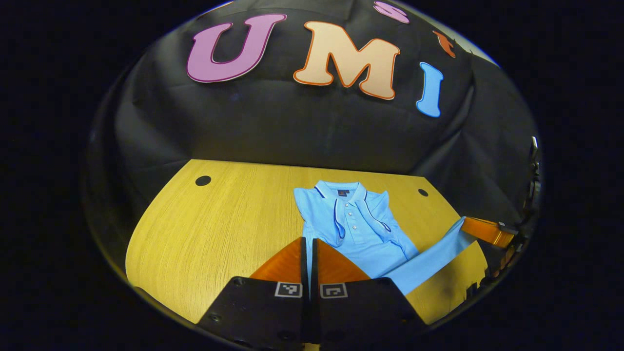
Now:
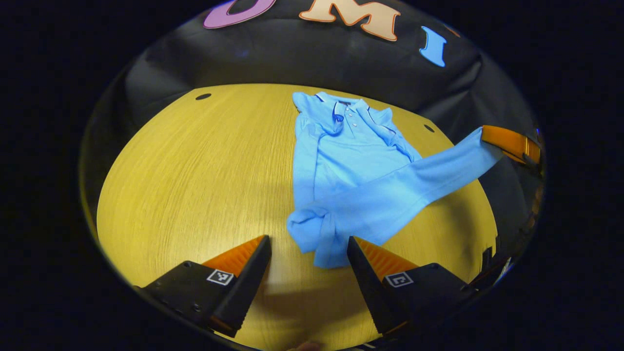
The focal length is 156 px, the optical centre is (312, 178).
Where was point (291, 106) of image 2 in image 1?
[294, 202]
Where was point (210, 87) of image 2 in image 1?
[208, 162]
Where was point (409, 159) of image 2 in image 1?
[401, 250]
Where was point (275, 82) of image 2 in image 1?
[272, 163]
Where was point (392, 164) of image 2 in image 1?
[386, 260]
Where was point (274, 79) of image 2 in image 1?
[272, 159]
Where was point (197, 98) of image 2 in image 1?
[197, 182]
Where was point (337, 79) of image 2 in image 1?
[334, 158]
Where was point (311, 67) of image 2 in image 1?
[308, 147]
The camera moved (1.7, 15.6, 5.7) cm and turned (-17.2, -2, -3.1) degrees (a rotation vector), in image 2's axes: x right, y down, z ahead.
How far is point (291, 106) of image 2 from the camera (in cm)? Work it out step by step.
Same point in image 1: (294, 202)
Lens distortion: too large to triangulate
Estimated depth: about 33.0 cm
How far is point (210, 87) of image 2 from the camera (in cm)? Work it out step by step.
Same point in image 1: (208, 162)
Lens distortion: too large to triangulate
Estimated depth: about 38.5 cm
